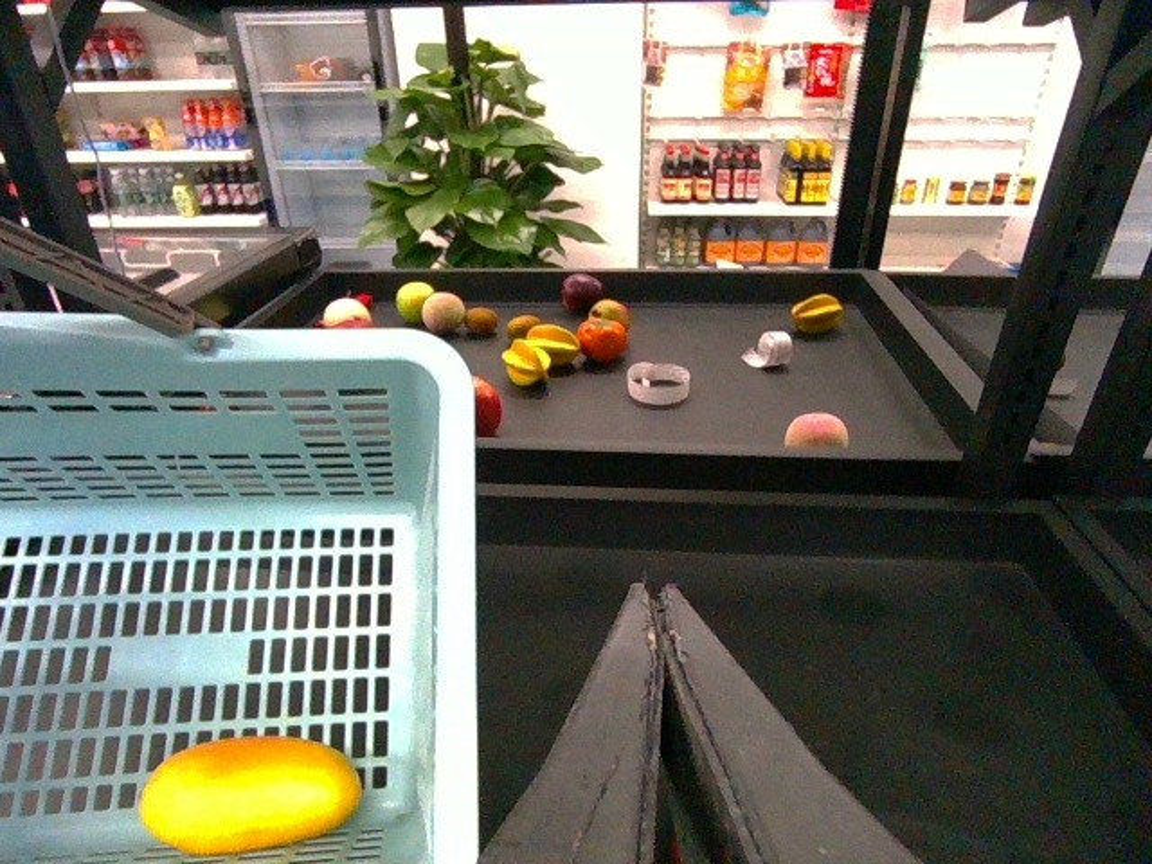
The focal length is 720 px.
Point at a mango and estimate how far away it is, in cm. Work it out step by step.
Pixel: (249, 791)
Edges: (140, 804), (362, 784)
Apparent size = √((362 − 140)² + (804 − 784)²) = 223 px
Physical size ≈ 11.8 cm
Distance = focal length × physical size / apparent size = 720 × 11.8 / 223 = 38.1 cm
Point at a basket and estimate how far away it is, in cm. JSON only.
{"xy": [234, 380], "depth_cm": 36.3}
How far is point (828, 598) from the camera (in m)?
0.73
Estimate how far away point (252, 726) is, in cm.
45.0
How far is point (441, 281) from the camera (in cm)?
150.9
